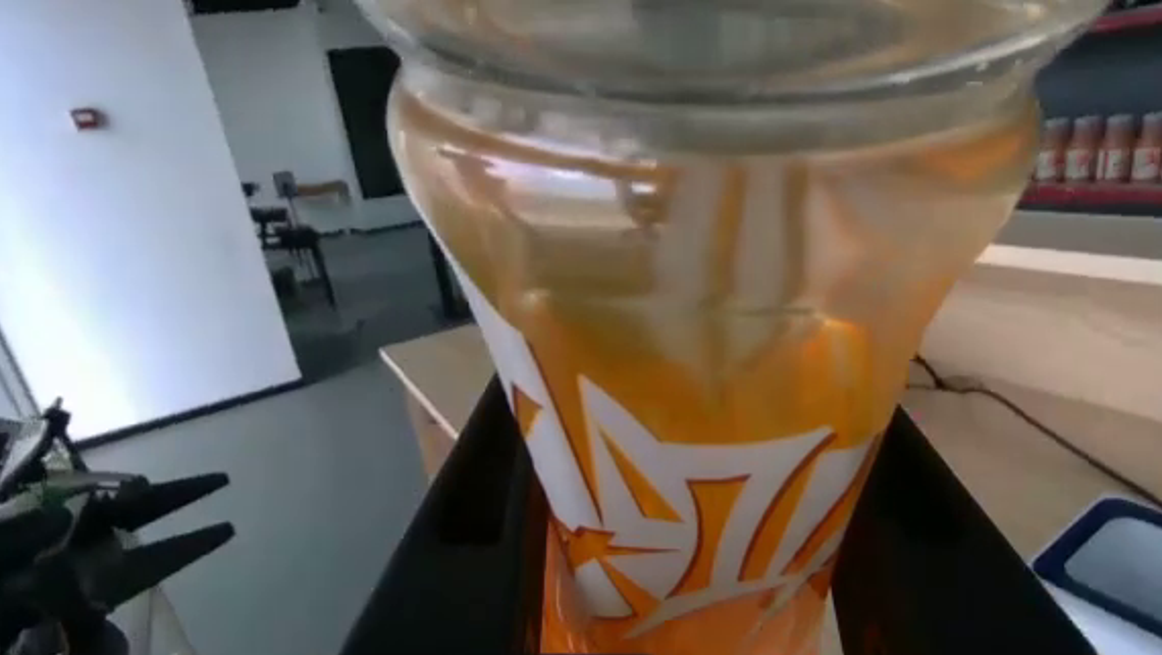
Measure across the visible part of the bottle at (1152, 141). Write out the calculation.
Real size ≈ 18.6 cm
Opposite edges: (1141, 183), (1160, 114)
Apparent size = √((1160 − 1141)² + (183 − 114)²) = 72 px
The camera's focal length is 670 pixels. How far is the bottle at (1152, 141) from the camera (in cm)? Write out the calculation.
Distance from the camera = focal length × real size ÷ apparent size = 670 × 18.6 ÷ 72 = 173.1 cm
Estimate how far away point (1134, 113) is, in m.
1.88
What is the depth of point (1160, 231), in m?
0.51
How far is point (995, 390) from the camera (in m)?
0.69
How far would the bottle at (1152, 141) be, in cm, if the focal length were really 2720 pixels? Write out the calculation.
Distance from the camera = focal length × real size ÷ apparent size = 2720 × 18.6 ÷ 72 = 702.7 cm
